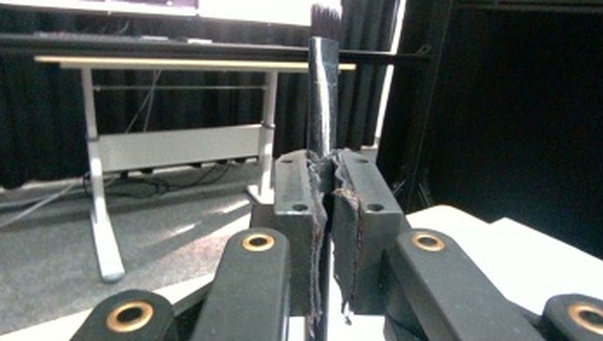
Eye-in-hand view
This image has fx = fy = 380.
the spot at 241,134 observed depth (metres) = 1.7
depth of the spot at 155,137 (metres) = 1.5
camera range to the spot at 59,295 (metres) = 1.2
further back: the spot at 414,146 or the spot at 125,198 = spot at 125,198
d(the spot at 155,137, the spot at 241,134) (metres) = 0.4
